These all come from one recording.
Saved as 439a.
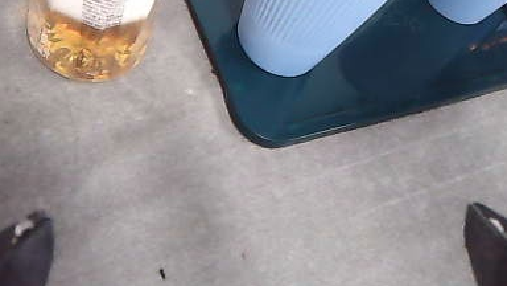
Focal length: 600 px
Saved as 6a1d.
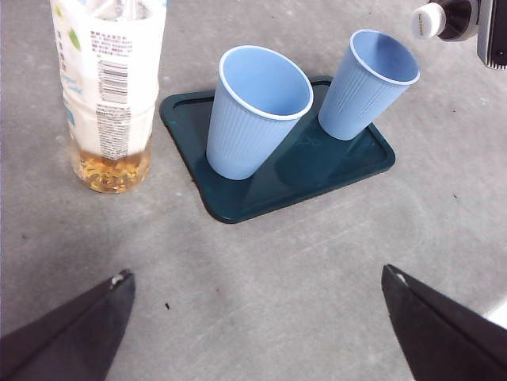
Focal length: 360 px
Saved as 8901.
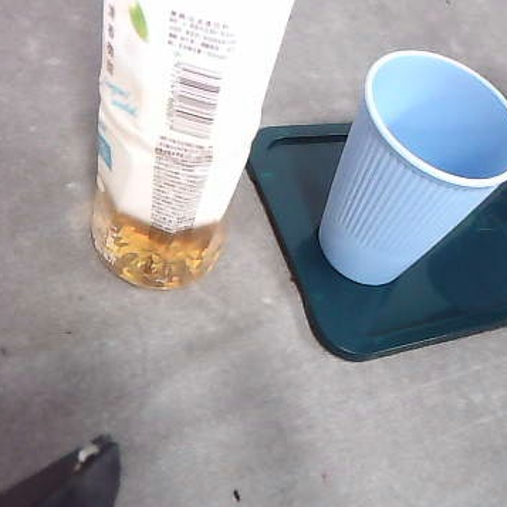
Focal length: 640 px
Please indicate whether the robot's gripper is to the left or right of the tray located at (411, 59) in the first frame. Left
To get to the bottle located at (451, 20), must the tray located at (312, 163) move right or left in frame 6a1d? Right
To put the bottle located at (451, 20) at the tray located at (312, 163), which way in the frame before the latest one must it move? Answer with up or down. Down
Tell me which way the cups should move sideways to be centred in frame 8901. Left
